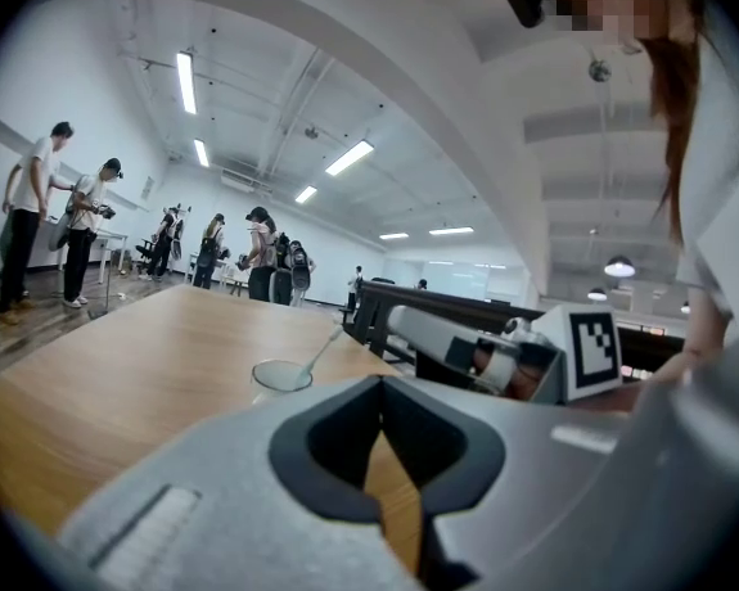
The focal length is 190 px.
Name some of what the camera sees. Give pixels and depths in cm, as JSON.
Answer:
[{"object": "cup", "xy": [284, 375], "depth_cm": 21.8}]

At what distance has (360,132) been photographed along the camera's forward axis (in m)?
2.445

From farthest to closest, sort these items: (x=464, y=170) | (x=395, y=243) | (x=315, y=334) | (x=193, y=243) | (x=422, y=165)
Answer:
(x=395, y=243), (x=193, y=243), (x=422, y=165), (x=464, y=170), (x=315, y=334)

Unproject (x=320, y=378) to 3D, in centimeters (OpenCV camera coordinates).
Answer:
(-10.4, 17.8, 39.4)

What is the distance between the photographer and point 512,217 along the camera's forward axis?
1666 mm

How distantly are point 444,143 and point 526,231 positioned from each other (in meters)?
1.940

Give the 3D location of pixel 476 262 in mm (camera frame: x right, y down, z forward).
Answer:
(2712, -807, 4513)

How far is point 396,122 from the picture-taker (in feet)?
6.853

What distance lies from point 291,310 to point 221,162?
4733 mm

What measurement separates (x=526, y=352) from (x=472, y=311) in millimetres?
411

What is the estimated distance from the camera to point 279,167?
3.755m

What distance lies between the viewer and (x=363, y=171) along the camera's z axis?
350.3 cm

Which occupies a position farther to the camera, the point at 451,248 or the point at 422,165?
the point at 451,248

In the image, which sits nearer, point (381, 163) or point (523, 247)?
point (523, 247)

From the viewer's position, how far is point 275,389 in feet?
0.586

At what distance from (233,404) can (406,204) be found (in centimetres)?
507.3

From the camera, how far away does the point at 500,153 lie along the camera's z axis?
126.5cm

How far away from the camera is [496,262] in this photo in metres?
4.311
